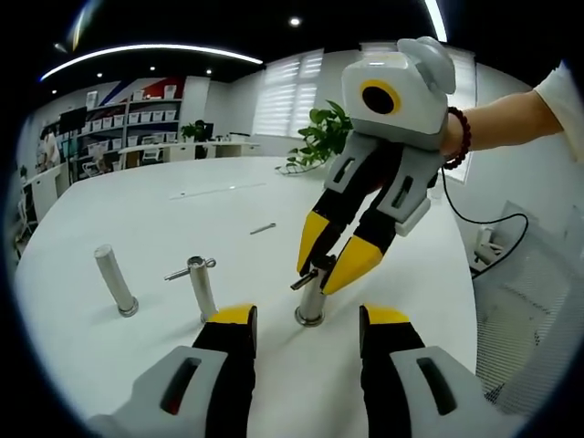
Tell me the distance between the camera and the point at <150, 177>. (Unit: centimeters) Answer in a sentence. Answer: It's 50.1cm away.
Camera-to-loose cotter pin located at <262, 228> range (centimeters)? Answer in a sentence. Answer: The loose cotter pin located at <262, 228> sits about 30.6cm away.
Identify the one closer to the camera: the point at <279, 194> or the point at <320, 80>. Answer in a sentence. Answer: Pretty sure it's the point at <279, 194>.
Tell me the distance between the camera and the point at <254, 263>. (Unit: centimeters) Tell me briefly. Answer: Approximately 22.3cm.
